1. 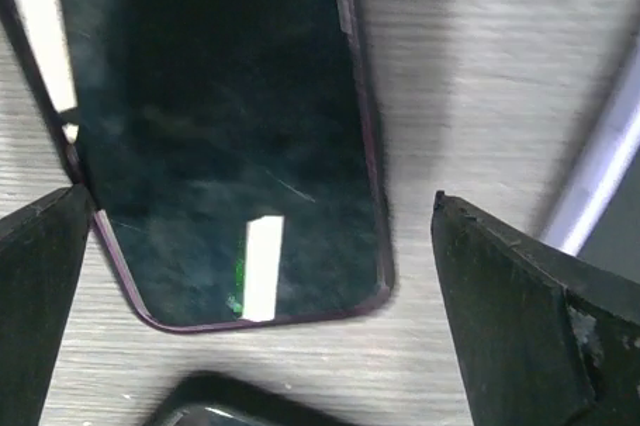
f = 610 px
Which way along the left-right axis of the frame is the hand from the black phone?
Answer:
Right.
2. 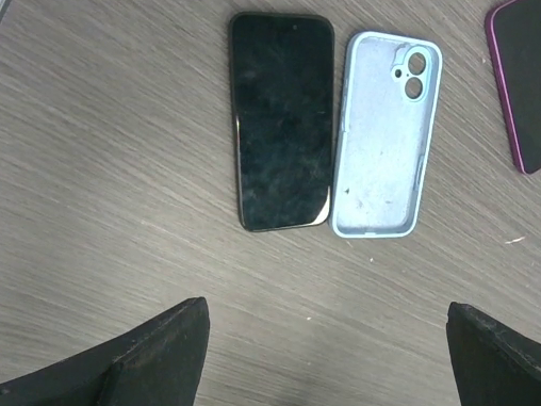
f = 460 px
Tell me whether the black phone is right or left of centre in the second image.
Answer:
Right.
